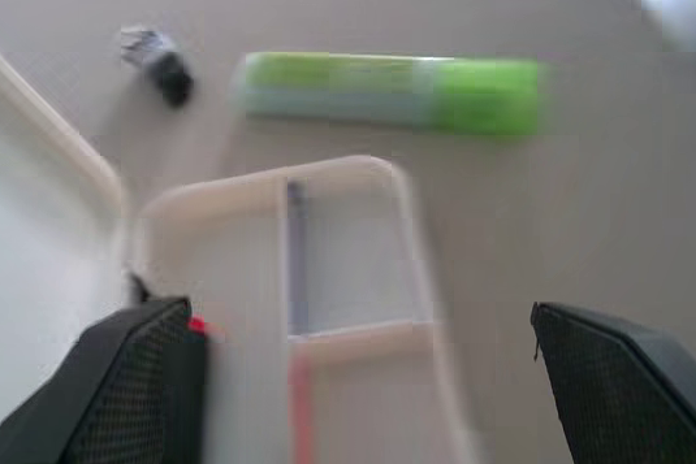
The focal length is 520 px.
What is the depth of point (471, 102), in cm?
18.8
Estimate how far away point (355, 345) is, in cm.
15.5
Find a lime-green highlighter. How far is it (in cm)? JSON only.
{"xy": [487, 98], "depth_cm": 18.6}
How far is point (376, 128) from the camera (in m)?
0.203
